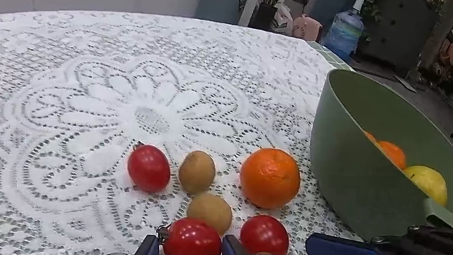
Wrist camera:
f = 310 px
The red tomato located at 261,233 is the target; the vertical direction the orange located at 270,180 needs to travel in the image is down.
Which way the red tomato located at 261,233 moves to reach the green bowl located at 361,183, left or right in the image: right.
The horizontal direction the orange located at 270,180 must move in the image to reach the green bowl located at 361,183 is right.
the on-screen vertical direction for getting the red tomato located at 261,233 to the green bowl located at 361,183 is up
